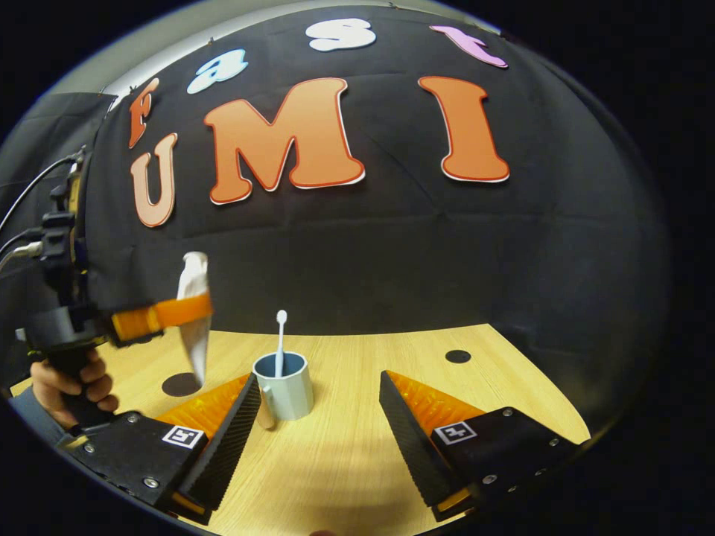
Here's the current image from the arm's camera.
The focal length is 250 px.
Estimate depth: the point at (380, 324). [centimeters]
56 centimetres
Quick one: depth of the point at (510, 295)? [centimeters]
50 centimetres
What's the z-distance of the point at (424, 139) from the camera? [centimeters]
40 centimetres
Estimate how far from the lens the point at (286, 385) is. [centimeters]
25 centimetres
